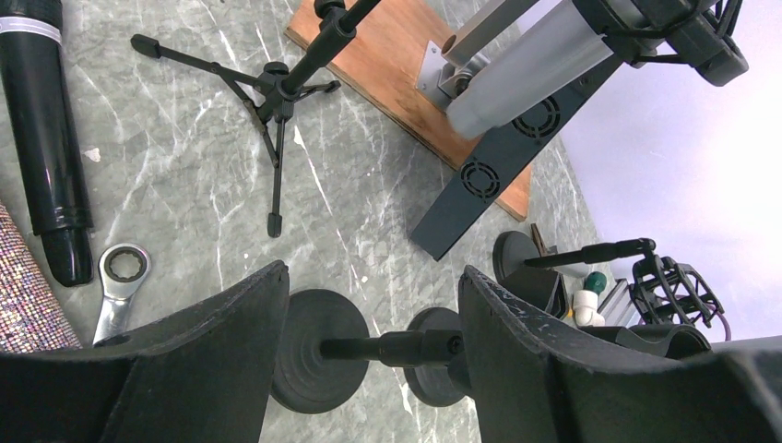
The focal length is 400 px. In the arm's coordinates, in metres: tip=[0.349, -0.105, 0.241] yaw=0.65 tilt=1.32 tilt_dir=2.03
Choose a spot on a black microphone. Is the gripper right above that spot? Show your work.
Black microphone: at (30, 17)
Where the gripper would land: (208, 325)
Offset right in the picture: about -0.155 m
Offset up in the picture: about 0.181 m
Picture right, in the arm's axes = (cos(yaw), sin(yaw)) = (cos(0.65), sin(0.65)) = (0.796, 0.605)
Picture up, in the arm's axes = (-sin(yaw), cos(yaw)) = (-0.605, 0.796)
Move = offset right * picture right + offset up * picture up = -0.155 * (0.796, 0.605) + 0.181 * (-0.605, 0.796) = (-0.233, 0.050) m
Goal = tip + move = (0.349, -0.105) + (-0.233, 0.050) = (0.116, -0.055) m
Distance to move = sqrt((-0.233)^2 + 0.050^2) = 0.238 m
Lined up (within 0.02 m)? 0.238 >= 0.02, so no
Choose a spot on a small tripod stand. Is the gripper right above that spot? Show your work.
Small tripod stand: at (278, 83)
Where the gripper would land: (208, 325)
Offset right in the picture: about 0.002 m
Offset up in the picture: about 0.187 m
Picture right, in the arm's axes = (cos(yaw), sin(yaw)) = (cos(0.65), sin(0.65)) = (0.796, 0.605)
Picture up, in the arm's axes = (-sin(yaw), cos(yaw)) = (-0.605, 0.796)
Move = offset right * picture right + offset up * picture up = 0.002 * (0.796, 0.605) + 0.187 * (-0.605, 0.796) = (-0.112, 0.150) m
Goal = tip + move = (0.349, -0.105) + (-0.112, 0.150) = (0.237, 0.045) m
Distance to move = sqrt((-0.112)^2 + 0.150^2) = 0.187 m
Lined up (within 0.02 m)? 0.187 >= 0.02, so no
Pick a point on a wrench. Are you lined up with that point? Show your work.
Wrench: at (121, 286)
Where the gripper would land: (208, 325)
Offset right in the picture: about -0.066 m
Offset up in the picture: about 0.020 m
Picture right, in the arm's axes = (cos(yaw), sin(yaw)) = (cos(0.65), sin(0.65)) = (0.796, 0.605)
Picture up, in the arm's axes = (-sin(yaw), cos(yaw)) = (-0.605, 0.796)
Move = offset right * picture right + offset up * picture up = -0.066 * (0.796, 0.605) + 0.020 * (-0.605, 0.796) = (-0.065, -0.024) m
Goal = tip + move = (0.349, -0.105) + (-0.065, -0.024) = (0.284, -0.129) m
Distance to move = sqrt((-0.065)^2 + (-0.024)^2) = 0.069 m
Lined up (within 0.02 m)? 0.069 >= 0.02, so no
